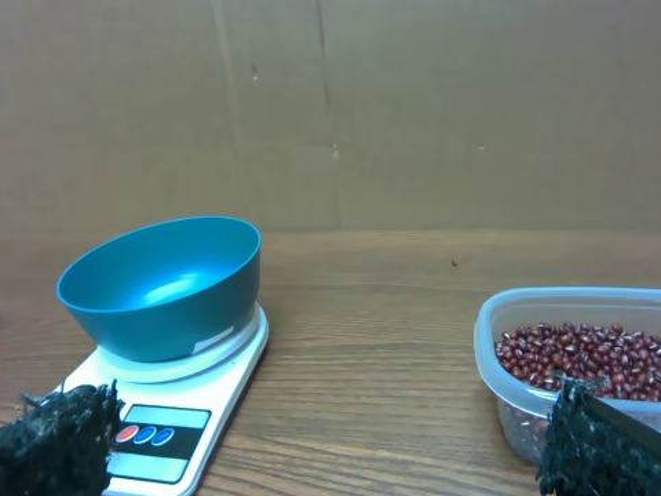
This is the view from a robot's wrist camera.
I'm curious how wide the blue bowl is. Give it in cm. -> roughly 13.9 cm
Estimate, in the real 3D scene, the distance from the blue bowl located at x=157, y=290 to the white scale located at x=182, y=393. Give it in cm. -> roughly 13.5 cm
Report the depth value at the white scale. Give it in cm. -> roughly 34.1 cm
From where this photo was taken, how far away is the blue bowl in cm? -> roughly 44.1 cm
